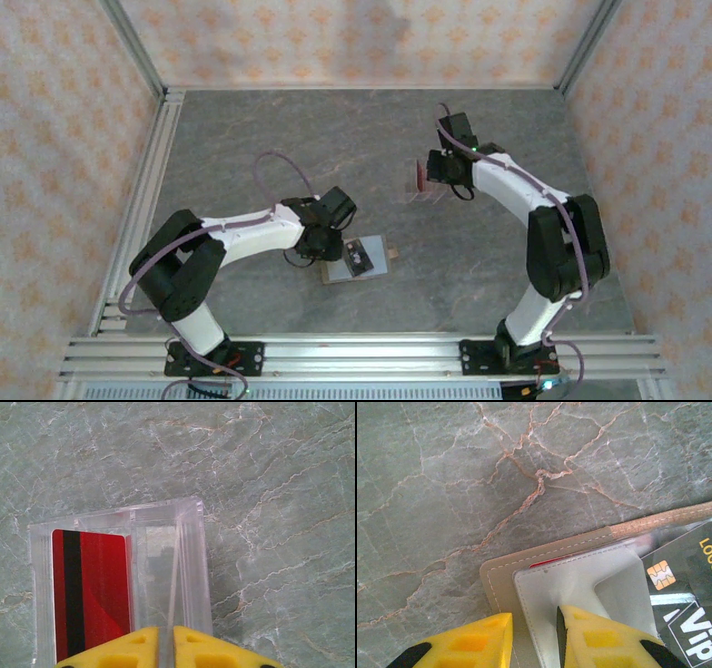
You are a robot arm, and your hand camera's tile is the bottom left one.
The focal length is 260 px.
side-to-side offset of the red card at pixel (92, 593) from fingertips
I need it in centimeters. Left by 4.0 cm.
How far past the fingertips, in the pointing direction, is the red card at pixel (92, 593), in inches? ~1.7 in.
